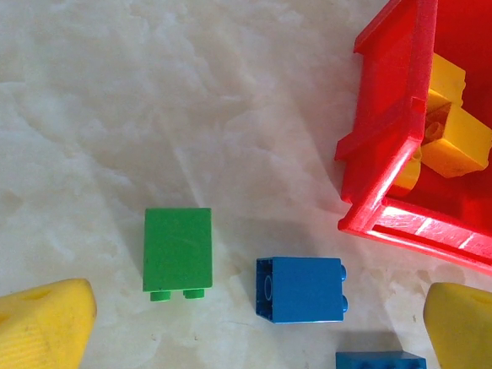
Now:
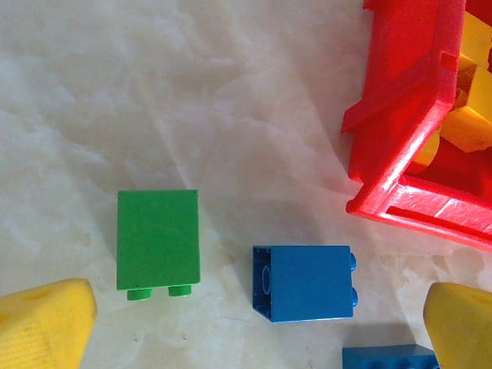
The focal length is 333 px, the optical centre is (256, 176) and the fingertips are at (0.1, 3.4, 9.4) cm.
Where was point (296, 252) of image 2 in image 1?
[294, 263]
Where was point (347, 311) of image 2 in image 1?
[338, 315]
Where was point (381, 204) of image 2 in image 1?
[368, 222]
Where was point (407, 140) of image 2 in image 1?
[386, 168]
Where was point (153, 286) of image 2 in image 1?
[172, 289]
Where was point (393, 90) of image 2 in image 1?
[376, 126]
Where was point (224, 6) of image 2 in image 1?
[233, 51]
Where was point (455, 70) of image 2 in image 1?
[423, 112]
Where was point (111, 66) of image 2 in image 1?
[137, 102]
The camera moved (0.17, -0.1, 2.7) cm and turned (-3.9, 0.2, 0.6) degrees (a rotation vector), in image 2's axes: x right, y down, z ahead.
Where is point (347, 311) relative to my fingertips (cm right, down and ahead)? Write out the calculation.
Match in image 1: (338, 315)
Lens distortion: small
Without the rotation = (338, 315) rotated by (3.9, -0.2, -0.6) degrees = (336, 288)
Shift in y = 288 - 311 = -23 px
Pixels from centre = 288 - 176 = 112 px
Depth = (focal length * move down - pixels from centre * move ahead) / shift = (333 * (-0.1) - 112 * 2.7) / (-23) = (-33.3 - 302.4) / (-23) = -335.7 / (-23) = 14.6 cm
Right of the camera = (x - centre x) * depth / focal length = (347 - 256) * 14.6 / 333 = 4.0 cm
Down from the camera = (y - centre y) * depth / focal length = (311 - 176) * 14.6 / 333 = 5.9 cm
From the fingertips = (right, down, depth) - fingertips = (4.0, 5.9, 14.6) - (0.1, 3.4, 9.4) = (3.9, 2.5, 5.2) cm
Between the fingers? no
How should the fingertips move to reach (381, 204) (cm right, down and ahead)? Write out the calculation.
Match in image 1: (368, 222)
Lens distortion: small
Without the rotation = (368, 222) rotated by (3.9, -0.2, -0.6) degrees = (366, 198)
Shift in x = 366 - 381 = -15 px
Pixels from centre = 366 - 256 = 110 px
Depth = (focal length * move right - pixels from centre * move ahead) / shift = (333 * 0.17 - 110 * 2.7) / (-15) = (56.61 - 297) / (-15) = -240.39 / (-15) = 16.0 cm
Right of the camera = (x - centre x) * depth / focal length = (381 - 256) * 16.0 / 333 = 6.0 cm
Down from the camera = (y - centre y) * depth / focal length = (204 - 176) * 16.0 / 333 = 1.3 cm
From the fingertips = (right, down, depth) - fingertips = (6.0, 1.3, 16.0) - (0.1, 3.4, 9.4) = (5.9, -2.1, 6.6) cm
Between the fingers? no
